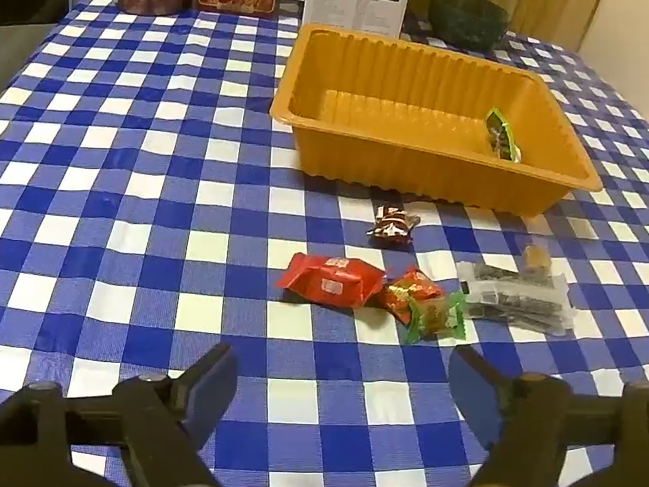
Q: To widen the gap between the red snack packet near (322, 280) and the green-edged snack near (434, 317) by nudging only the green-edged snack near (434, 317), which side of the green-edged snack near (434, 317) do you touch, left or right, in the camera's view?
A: left
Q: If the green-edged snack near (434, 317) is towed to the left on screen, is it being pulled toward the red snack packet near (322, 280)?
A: yes
